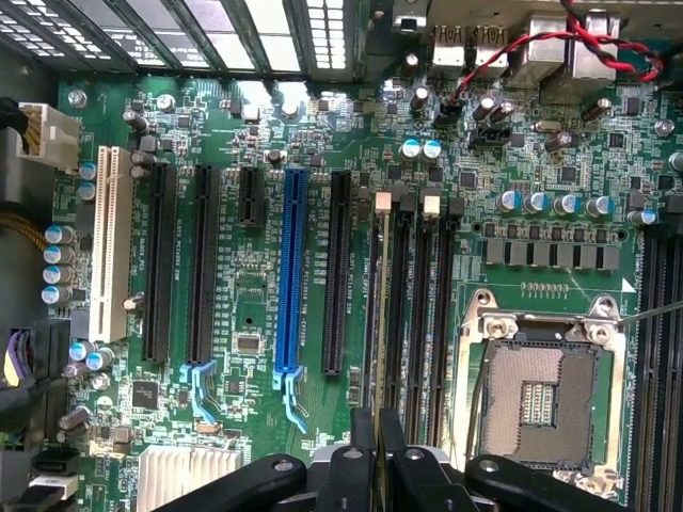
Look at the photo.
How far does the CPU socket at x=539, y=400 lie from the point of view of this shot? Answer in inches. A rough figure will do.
approximately 8 in

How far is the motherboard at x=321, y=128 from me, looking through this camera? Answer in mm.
approximately 195 mm

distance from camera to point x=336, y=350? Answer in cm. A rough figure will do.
approximately 19 cm

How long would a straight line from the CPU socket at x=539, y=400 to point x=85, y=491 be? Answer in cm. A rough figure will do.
approximately 22 cm

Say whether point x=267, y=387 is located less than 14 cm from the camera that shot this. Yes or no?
no

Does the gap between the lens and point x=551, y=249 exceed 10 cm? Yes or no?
yes

